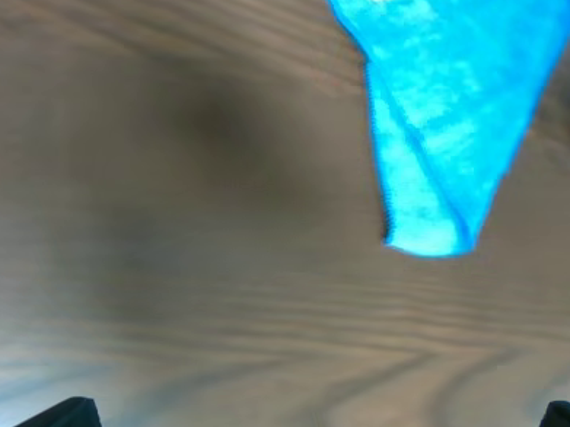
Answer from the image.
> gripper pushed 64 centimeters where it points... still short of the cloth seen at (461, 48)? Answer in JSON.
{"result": false}
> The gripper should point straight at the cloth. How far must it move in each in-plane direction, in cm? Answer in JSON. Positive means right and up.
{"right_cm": 12, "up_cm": 6}
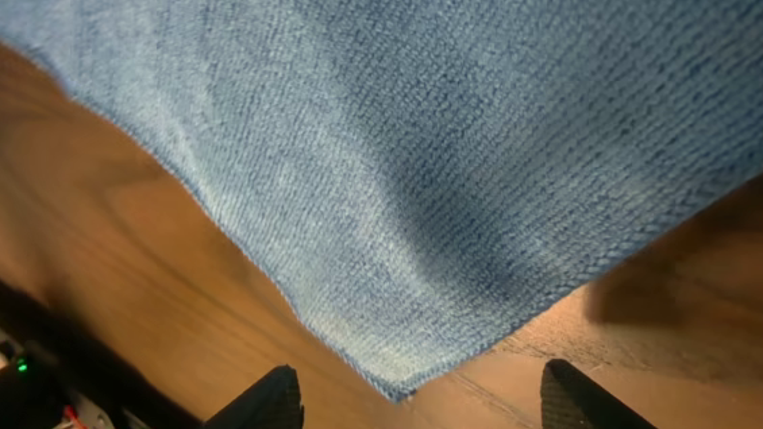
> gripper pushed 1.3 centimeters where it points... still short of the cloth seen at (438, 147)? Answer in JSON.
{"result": true}
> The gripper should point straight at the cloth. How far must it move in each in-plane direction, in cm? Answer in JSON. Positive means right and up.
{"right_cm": 1, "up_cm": 5}
